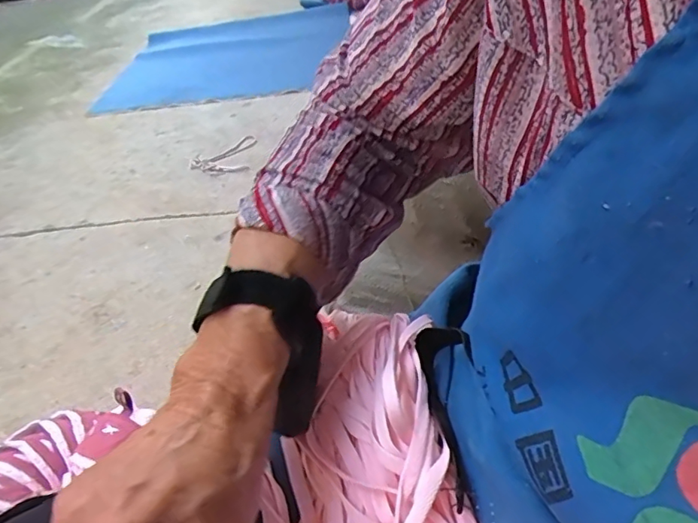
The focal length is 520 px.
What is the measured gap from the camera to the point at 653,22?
0.17 m

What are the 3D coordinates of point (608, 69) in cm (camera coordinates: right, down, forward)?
(9.2, -6.8, 18.3)

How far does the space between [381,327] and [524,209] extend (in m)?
0.15

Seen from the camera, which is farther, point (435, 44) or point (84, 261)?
point (84, 261)

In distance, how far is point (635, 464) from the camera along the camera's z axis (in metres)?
0.19

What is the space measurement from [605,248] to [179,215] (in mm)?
1294

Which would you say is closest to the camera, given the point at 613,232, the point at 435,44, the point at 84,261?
the point at 613,232

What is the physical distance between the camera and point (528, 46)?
214 mm

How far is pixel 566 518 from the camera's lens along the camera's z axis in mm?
210

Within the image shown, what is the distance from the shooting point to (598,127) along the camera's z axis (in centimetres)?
18.5

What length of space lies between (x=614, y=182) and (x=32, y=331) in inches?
44.50

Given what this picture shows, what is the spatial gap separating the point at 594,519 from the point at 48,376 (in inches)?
38.92

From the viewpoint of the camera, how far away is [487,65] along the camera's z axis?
22.7 centimetres

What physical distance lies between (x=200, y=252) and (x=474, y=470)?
1.04m

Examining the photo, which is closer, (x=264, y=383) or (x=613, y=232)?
(x=613, y=232)

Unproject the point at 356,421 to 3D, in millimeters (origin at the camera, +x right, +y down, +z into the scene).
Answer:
(4, 91, 294)

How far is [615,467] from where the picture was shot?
0.649 feet

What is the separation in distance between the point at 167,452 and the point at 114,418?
413mm

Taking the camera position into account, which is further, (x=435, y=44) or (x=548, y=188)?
(x=435, y=44)

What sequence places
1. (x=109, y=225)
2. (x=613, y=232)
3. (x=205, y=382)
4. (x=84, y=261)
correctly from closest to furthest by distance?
(x=613, y=232) → (x=205, y=382) → (x=84, y=261) → (x=109, y=225)

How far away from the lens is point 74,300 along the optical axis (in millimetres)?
1096

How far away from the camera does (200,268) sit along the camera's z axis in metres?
1.16

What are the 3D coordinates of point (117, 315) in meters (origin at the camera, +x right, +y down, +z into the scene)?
(-0.469, 0.109, 1.052)
